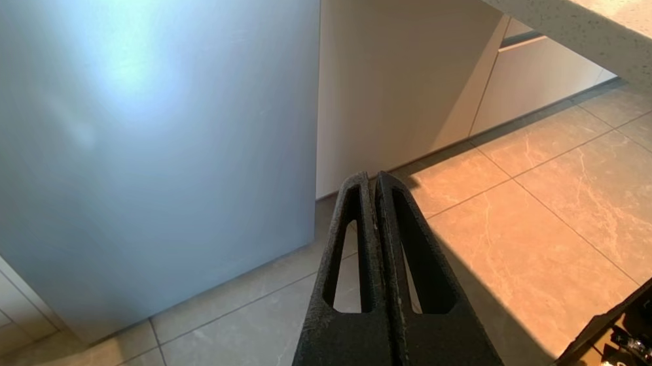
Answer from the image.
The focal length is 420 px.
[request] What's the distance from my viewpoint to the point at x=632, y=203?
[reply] Approximately 126.3 centimetres
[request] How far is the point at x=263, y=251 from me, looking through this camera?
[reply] Approximately 104.2 centimetres
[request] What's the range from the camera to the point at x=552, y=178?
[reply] Approximately 133.3 centimetres
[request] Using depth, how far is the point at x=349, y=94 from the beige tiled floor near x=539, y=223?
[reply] Approximately 70.4 centimetres
